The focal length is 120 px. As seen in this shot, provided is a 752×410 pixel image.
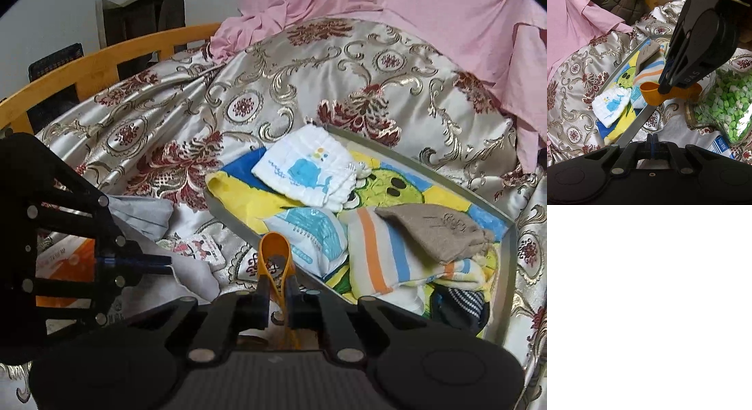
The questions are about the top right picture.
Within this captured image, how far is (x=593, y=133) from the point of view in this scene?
0.345m

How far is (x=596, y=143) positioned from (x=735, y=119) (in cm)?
33.6

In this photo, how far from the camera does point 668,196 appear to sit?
0.039 metres

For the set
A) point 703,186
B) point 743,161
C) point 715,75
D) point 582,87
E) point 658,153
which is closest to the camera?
point 703,186

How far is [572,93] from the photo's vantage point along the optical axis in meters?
0.406

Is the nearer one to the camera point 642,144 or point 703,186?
point 703,186

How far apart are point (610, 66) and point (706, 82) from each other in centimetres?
38.4

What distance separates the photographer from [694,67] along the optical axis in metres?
0.084

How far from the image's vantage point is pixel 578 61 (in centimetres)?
44.6

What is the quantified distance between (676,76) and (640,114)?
6.11 inches

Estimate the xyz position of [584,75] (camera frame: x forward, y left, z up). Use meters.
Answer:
(0.424, 0.269, 0.112)

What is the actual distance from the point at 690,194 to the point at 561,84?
1.922 ft

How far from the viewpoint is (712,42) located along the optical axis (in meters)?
0.061

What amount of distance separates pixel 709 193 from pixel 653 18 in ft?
1.931

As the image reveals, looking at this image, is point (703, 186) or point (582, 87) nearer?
point (703, 186)

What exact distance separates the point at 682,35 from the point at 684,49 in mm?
45

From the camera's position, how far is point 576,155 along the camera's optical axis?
11.94 inches

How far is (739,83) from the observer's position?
14.4cm

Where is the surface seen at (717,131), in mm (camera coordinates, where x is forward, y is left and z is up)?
(150, -100, -42)

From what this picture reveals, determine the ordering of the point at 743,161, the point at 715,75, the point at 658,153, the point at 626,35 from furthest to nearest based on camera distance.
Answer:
the point at 626,35 > the point at 715,75 > the point at 743,161 > the point at 658,153

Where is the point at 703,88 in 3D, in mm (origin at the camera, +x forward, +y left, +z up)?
(184, -91, 25)

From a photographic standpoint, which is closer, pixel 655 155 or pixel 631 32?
pixel 655 155

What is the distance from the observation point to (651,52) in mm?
263
